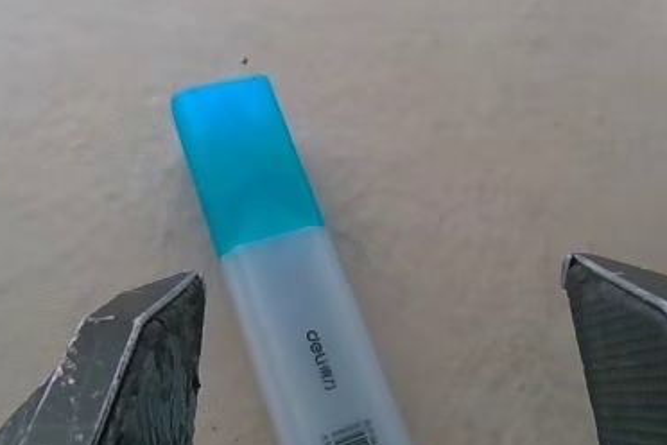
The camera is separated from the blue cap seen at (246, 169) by 13.9 centimetres.
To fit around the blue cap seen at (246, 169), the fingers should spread 2.1 centimetres.
